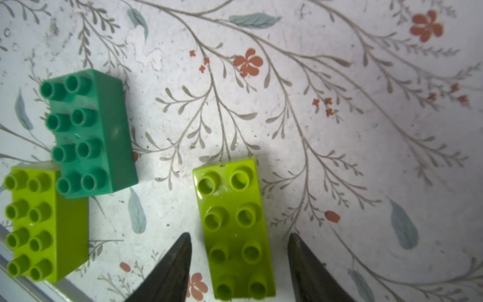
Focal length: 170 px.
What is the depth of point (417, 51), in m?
0.09
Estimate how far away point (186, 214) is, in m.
0.11
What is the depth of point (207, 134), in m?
0.10
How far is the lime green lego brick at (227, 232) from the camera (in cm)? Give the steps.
True size ≈ 2.9 cm
Edges: (204, 237), (265, 226)
Size in pixels = √((265 - 204)² + (237 - 226)²) = 62 px
Depth = focal length · true size / size in pixels = 170 · 2.9 / 62 = 8.0 cm
